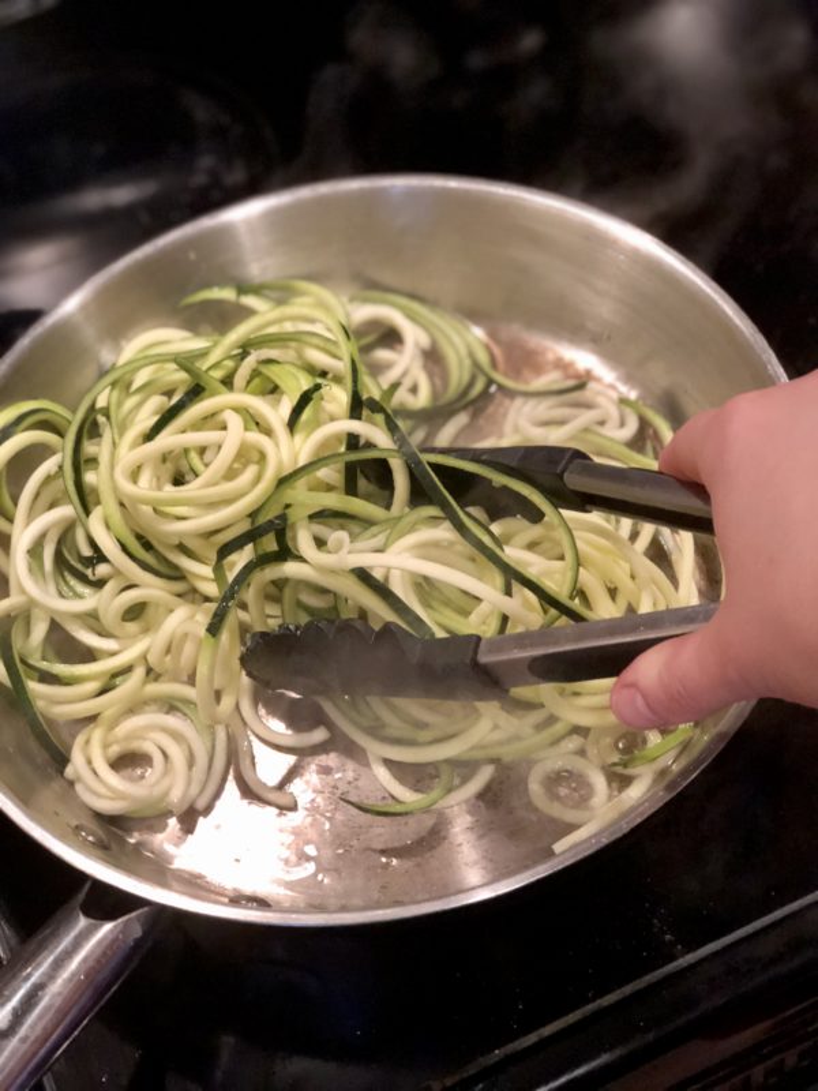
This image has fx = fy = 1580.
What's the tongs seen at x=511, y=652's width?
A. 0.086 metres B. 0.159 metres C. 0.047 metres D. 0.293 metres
A.
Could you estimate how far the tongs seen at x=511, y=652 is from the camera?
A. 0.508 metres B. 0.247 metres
A.
